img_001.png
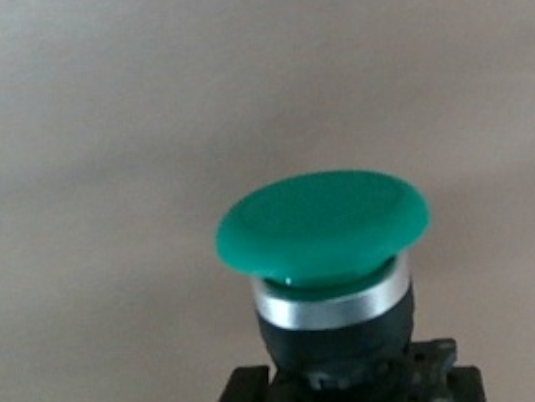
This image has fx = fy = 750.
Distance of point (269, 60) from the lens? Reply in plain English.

Point (269, 60) lies at roughly 223 millimeters from the camera.

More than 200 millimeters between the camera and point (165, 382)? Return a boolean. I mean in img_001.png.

true

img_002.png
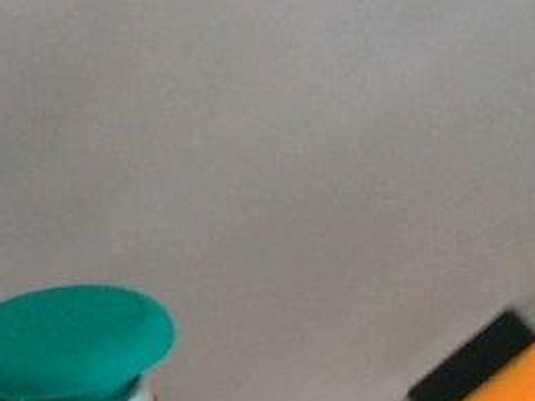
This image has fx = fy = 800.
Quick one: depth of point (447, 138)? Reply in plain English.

The photo places point (447, 138) at a depth of 373 millimeters.

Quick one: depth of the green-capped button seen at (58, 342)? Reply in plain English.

The camera's distance to the green-capped button seen at (58, 342) comes out to 131 millimeters.

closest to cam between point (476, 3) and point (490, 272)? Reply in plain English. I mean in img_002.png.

Out of point (476, 3) and point (490, 272), closest to the camera is point (476, 3).

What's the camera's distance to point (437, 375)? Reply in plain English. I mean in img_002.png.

Measured from the camera, point (437, 375) is 423 millimeters away.

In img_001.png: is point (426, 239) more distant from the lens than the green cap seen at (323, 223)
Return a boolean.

true

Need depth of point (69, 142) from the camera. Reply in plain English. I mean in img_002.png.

The depth at point (69, 142) is 339 millimeters.

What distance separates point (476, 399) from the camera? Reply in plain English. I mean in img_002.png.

The estimated depth of point (476, 399) from the camera is 394 millimeters.

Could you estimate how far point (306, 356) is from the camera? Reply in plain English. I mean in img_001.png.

From the lens, point (306, 356) is about 135 millimeters away.

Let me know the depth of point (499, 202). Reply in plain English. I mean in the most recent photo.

Looking through the camera, point (499, 202) is about 392 millimeters away.

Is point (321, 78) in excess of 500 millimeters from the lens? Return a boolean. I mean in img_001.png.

false

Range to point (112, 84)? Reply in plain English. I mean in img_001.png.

The camera sees point (112, 84) at a depth of 240 millimeters.

